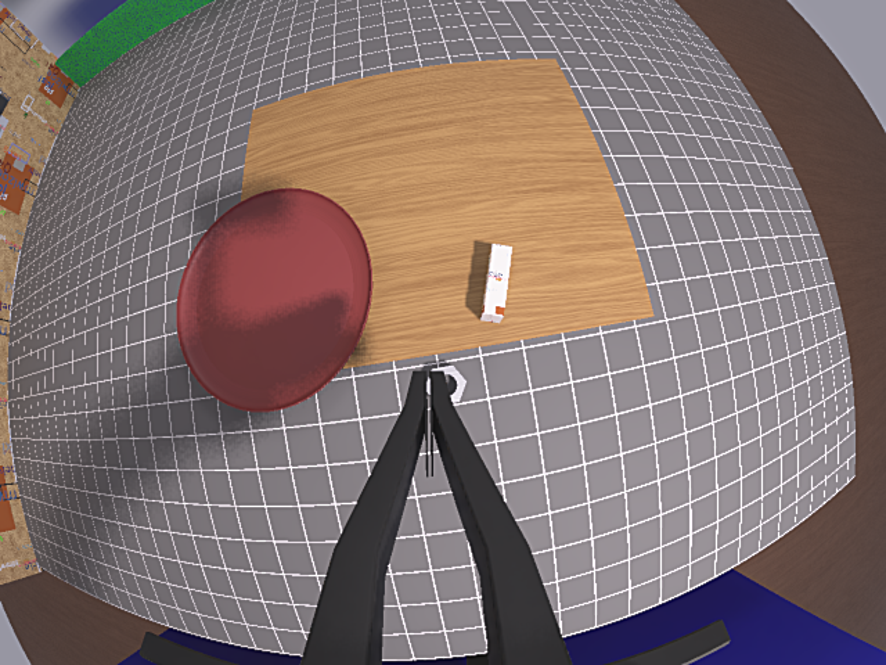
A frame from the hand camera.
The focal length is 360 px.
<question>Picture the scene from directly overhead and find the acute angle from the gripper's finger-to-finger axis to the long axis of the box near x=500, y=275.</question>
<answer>80 deg</answer>
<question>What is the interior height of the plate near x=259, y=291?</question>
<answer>1 cm</answer>
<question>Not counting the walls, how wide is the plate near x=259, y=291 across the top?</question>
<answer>19 cm</answer>
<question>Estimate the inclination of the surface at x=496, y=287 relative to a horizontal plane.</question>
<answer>0 deg</answer>
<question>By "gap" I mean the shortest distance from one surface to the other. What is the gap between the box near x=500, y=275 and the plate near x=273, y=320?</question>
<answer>8 cm</answer>
